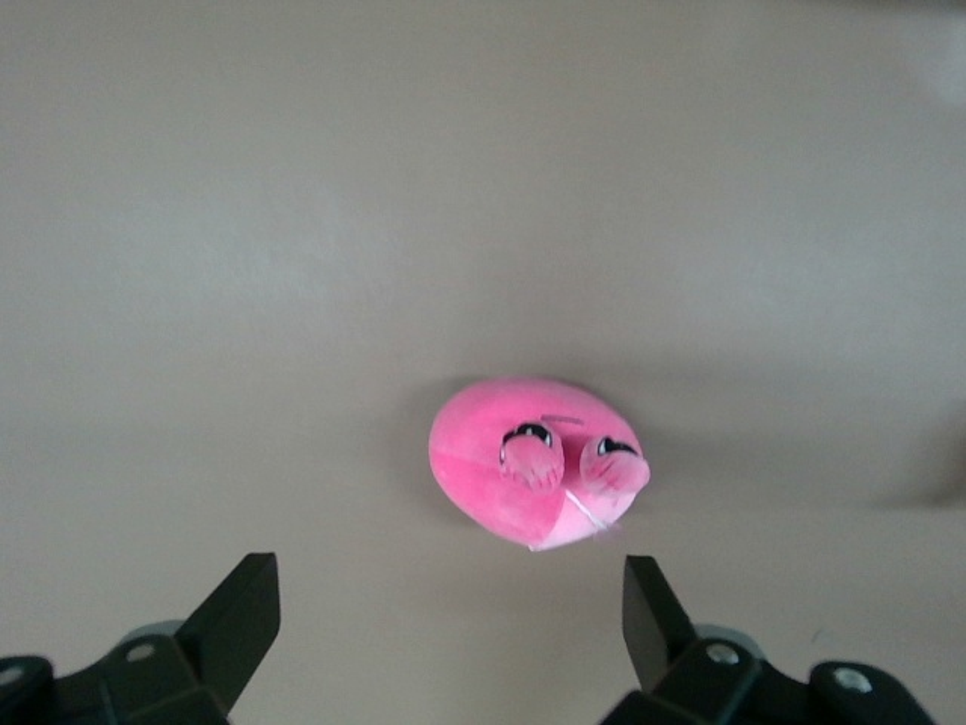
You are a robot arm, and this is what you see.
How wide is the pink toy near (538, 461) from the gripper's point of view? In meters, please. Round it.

0.17 meters.

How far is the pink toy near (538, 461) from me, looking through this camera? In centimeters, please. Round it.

41 centimeters.

